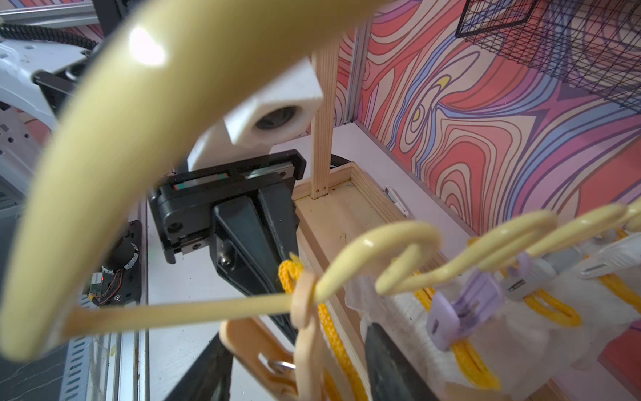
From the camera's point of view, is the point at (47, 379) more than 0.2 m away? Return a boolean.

true

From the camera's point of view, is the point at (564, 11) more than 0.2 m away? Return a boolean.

true

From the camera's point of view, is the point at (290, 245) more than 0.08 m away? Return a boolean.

true

